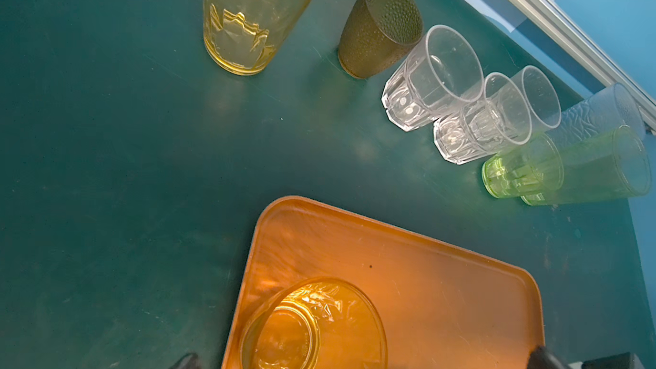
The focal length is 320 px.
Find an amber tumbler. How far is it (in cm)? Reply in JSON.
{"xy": [382, 32], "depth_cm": 30.1}
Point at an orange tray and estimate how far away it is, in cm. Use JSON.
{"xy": [458, 304], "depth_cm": 35.2}
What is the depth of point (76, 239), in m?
0.20
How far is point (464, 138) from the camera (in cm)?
37.6
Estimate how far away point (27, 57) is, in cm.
21.5
